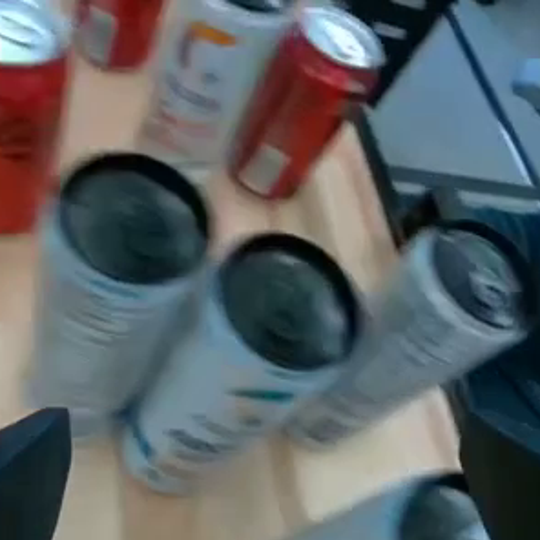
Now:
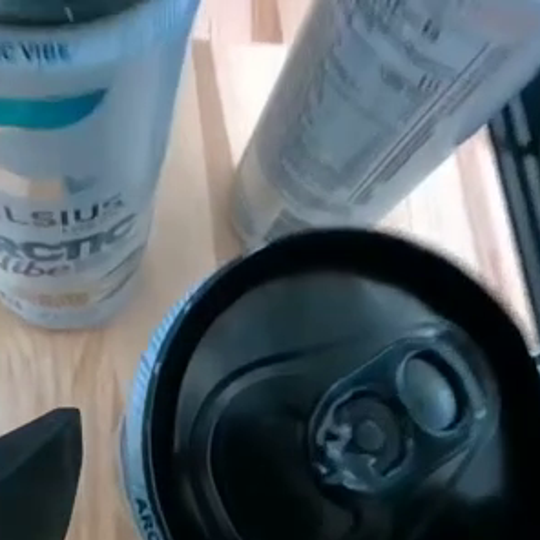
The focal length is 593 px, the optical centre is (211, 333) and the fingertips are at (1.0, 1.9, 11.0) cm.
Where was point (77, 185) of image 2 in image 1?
[253, 421]
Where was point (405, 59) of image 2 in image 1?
[420, 352]
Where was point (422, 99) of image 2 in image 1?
[424, 369]
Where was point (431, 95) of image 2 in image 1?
[429, 368]
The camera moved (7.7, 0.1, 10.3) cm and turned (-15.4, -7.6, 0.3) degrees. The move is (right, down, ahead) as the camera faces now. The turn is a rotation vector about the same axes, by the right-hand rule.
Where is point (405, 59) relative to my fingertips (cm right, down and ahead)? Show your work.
In image 1: (420, 352)
Lens distortion: small
Corrected for the turn = (420, 352) rotated by (15.4, 7.6, -0.3) degrees = (521, 184)
Disparity in y = 184 − 59 = 125 px
Pixels from centre = 184 − 333 = -149 px
Depth = (focal length × move down − pixels from centre × move ahead) / disparity = (593 × 0.1 − (-149) × 10.3) / 125 = (59.3 − (-1534.7)) / 125 = 1594 / 125 = 12.8 cm
Right of the camera = (x − centre x) × depth / focal length = (405 − 211) × 12.8 / 593 = 4.2 cm
Down from the camera = (y − centre y) × depth / focal length = (59 − 333) × 12.8 / 593 = -5.9 cm
Offset = (right, down, depth) − fingertips = (4.2, -5.9, 12.8) − (1.0, 1.9, 11.0) = (3.2, -7.8, 1.8) cm
Between the fingers? no
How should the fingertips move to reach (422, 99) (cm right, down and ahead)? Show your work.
In image 1: (424, 369)
Lens distortion: small
Corrected for the turn = (424, 369) rotated by (15.4, 7.6, -0.3) degrees = (524, 203)
Disparity in y = 203 − 99 = 104 px
Pixels from centre = 203 − 333 = -130 px
Depth = (focal length × move down − pixels from centre × move ahead) / disparity = (593 × 0.1 − (-130) × 10.3) / 104 = (59.3 − (-1339)) / 104 = 1398.3 / 104 = 13.4 cm
Right of the camera = (x − centre x) × depth / focal length = (422 − 211) × 13.4 / 593 = 4.8 cm
Down from the camera = (y − centre y) × depth / focal length = (99 − 333) × 13.4 / 593 = -5.3 cm
Offset = (right, down, depth) − fingertips = (4.8, -5.3, 13.4) − (1.0, 1.9, 11.0) = (3.8, -7.2, 2.4) cm
Between the fingers? no
